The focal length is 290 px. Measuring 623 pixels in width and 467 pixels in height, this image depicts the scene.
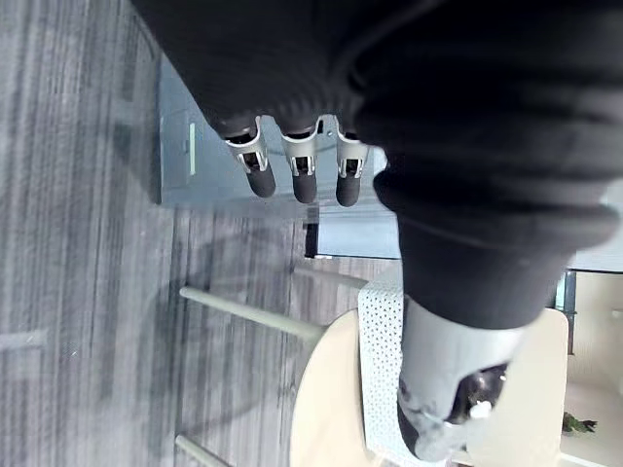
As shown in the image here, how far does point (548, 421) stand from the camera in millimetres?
605

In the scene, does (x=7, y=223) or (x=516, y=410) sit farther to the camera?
(x=516, y=410)

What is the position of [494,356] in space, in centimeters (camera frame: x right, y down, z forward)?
(4.1, 2.7, 6.9)

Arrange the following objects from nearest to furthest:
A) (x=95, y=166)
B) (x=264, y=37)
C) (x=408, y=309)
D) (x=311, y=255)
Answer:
(x=264, y=37) < (x=408, y=309) < (x=95, y=166) < (x=311, y=255)

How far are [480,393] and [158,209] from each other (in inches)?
27.17

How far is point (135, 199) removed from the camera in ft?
1.963

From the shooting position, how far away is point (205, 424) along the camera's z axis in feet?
2.446

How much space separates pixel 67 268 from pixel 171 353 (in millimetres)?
280

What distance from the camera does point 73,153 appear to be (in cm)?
51.8

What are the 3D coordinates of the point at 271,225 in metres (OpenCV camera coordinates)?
(-0.148, -0.053, 0.900)

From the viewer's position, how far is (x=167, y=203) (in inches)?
23.94

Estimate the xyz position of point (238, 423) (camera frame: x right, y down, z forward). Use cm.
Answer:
(-22.7, 51.2, 83.1)

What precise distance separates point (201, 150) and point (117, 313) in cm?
36.1

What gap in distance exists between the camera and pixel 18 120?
457 millimetres

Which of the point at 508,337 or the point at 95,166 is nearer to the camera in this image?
the point at 508,337

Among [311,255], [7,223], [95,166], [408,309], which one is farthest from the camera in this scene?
[311,255]

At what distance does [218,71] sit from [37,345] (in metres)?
0.649

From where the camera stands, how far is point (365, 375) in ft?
1.729

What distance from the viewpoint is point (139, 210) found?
60.6cm

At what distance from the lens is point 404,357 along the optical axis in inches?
3.28

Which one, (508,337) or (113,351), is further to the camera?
(113,351)

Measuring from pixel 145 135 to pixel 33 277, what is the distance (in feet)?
1.073

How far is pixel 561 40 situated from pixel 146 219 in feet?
2.297
